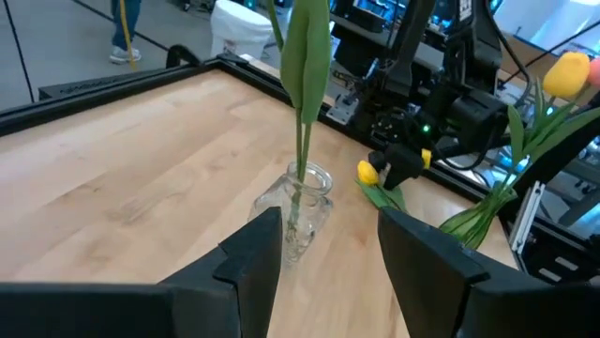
**Nudge the vase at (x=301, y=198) a little leftward in the picture: are the flower at (x=565, y=78) and the vase then closer together or further apart?**
Further apart

**Along the image's horizontal, which way should someone push the flower at (x=565, y=78) to move it toward the vase, right or left?**
Left

**With a dark bar growing down from the image's top, would the vase stay uncovered longer than the flower at (x=565, y=78)?**
Yes

